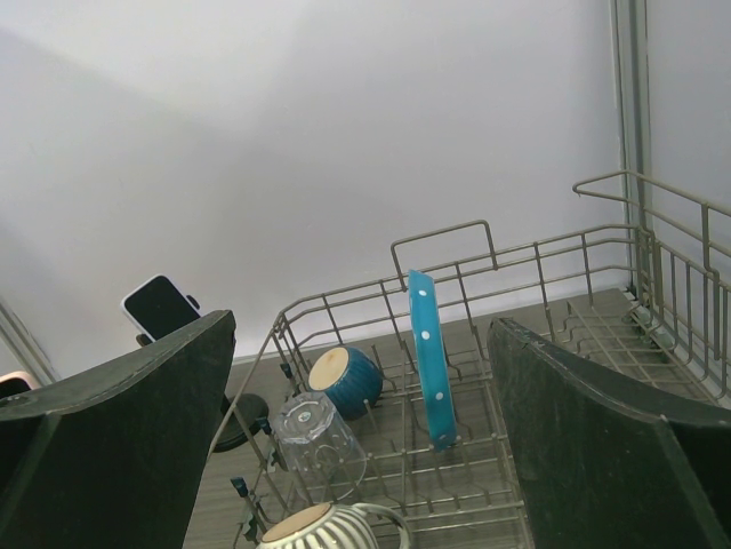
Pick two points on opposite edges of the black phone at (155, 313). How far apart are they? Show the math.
Actual span ≈ 7.1 cm
Opposite edges: (140, 329), (179, 290)
Apparent span = sqrt((179 - 140)^2 + (329 - 290)^2) = 55 px
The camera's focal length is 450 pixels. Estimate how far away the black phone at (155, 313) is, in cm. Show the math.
Distance from the camera = focal length * actual span / apparent span = 450 * 7.1 / 55 = 58.1 cm
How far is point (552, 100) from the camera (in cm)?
64.3
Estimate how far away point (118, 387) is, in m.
0.08
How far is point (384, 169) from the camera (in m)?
0.71
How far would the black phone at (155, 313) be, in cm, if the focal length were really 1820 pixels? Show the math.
Distance from the camera = focal length * actual span / apparent span = 1820 * 7.1 / 55 = 234.9 cm
